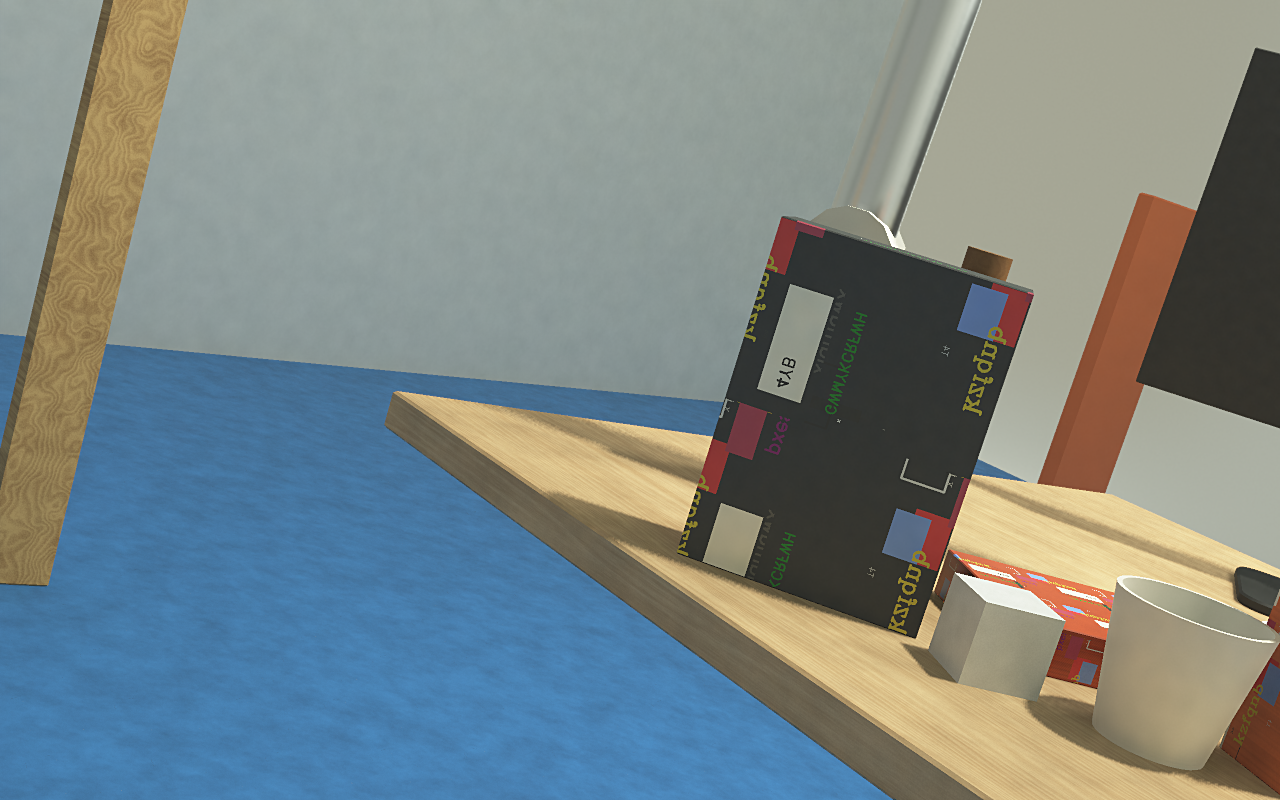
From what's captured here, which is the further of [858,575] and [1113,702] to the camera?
[858,575]

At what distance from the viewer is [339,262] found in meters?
4.57

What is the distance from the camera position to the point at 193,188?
13.605ft

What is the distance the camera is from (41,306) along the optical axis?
2323mm

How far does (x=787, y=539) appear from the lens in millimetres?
954

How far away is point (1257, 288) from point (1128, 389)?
2280 mm

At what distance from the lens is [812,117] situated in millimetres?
5953

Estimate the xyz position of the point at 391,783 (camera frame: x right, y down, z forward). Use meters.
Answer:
(-0.342, 0.527, 2.155)

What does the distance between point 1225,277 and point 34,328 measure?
170.5cm

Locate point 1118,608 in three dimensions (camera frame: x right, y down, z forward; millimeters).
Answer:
(262, 114, 859)

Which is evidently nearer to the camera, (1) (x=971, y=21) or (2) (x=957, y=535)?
(1) (x=971, y=21)

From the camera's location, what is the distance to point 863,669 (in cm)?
85.3

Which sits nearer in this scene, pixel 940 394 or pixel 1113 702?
pixel 1113 702

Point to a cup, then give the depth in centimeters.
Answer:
(1175, 671), 83.0 centimeters

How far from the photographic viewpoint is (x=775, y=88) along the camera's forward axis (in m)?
5.74

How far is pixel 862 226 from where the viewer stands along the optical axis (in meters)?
1.13

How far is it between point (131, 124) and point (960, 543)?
1548 mm

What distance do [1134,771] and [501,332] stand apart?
14.445ft
